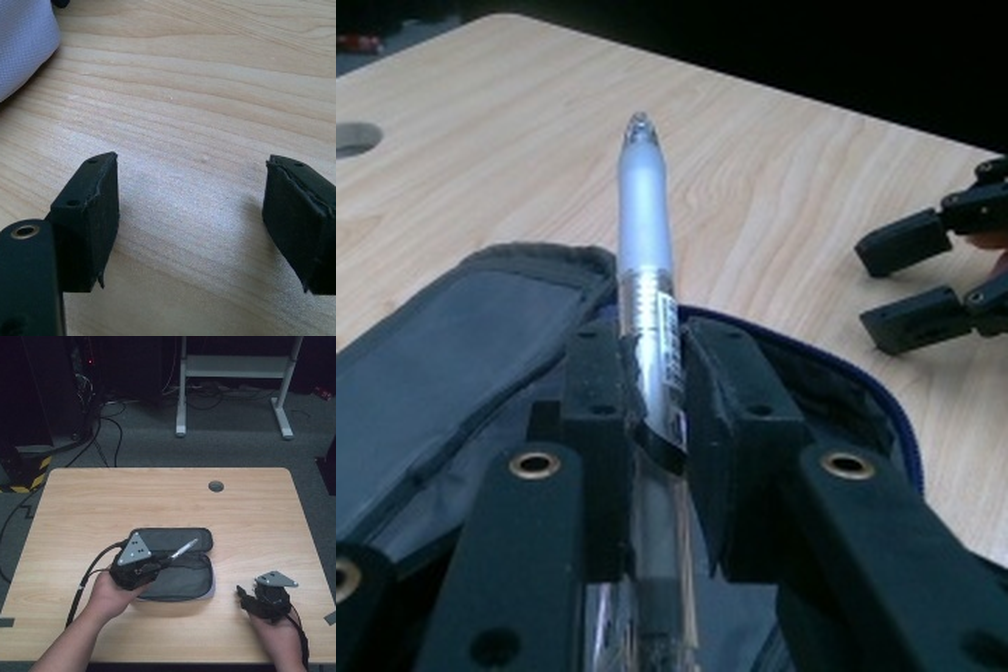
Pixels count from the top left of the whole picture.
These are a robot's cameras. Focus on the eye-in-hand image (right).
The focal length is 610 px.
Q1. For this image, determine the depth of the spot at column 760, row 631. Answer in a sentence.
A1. I'd estimate 19.2 cm.

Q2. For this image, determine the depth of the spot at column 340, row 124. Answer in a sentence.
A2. I'd estimate 40.2 cm.

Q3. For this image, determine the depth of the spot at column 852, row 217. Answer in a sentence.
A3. I'd estimate 36.9 cm.

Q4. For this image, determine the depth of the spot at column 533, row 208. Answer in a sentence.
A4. I'd estimate 35.0 cm.

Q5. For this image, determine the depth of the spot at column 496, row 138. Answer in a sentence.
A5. I'd estimate 40.2 cm.

